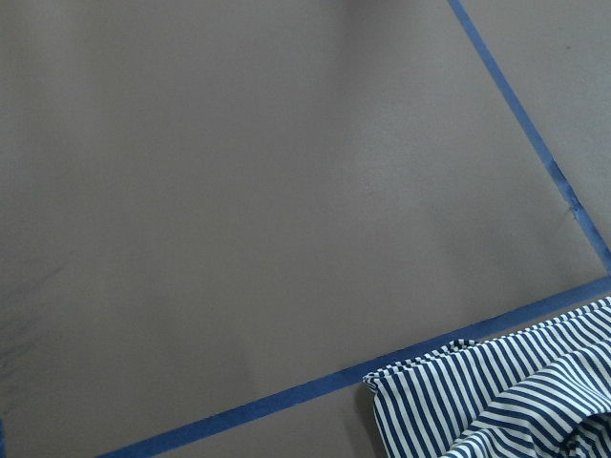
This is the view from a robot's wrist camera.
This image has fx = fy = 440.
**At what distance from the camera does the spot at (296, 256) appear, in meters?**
About 0.294 meters.

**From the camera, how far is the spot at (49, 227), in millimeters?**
It's roughly 293 millimeters from the lens.

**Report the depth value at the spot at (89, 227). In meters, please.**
I'd estimate 0.295 meters.

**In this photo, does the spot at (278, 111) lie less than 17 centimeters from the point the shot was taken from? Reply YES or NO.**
NO

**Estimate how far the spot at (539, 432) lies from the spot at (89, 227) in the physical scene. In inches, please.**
Just about 11.7 inches.

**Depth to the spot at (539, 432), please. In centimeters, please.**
It's about 24.0 centimeters away.

